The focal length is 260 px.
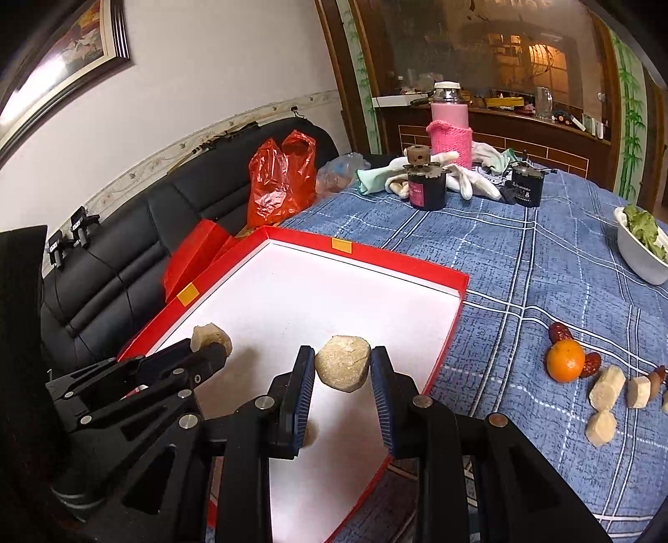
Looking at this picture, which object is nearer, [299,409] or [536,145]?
[299,409]

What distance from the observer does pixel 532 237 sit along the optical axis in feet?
0.815

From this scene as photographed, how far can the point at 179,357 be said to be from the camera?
14.7 cm

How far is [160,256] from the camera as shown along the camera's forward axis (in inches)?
33.48

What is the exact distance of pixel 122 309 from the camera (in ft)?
2.421

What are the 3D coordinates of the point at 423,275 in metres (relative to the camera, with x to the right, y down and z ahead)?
(0.075, -0.011, 0.226)

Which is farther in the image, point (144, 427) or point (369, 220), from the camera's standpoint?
point (369, 220)

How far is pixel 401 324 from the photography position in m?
0.206

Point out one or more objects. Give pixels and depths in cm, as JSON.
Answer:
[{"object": "pink bottle", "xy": [451, 126], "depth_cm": 34.2}]

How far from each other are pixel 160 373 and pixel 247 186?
1.134 metres

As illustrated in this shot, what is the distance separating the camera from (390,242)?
0.983 ft

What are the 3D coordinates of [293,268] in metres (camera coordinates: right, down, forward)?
(-0.054, -0.021, 0.287)

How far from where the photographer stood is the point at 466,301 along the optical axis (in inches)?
8.41

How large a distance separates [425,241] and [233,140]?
120.7cm

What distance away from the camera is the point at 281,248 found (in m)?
0.323

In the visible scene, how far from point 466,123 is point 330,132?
1451mm

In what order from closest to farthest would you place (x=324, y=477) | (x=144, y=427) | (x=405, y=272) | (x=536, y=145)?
(x=144, y=427) < (x=324, y=477) < (x=405, y=272) < (x=536, y=145)

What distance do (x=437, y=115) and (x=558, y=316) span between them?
372 millimetres
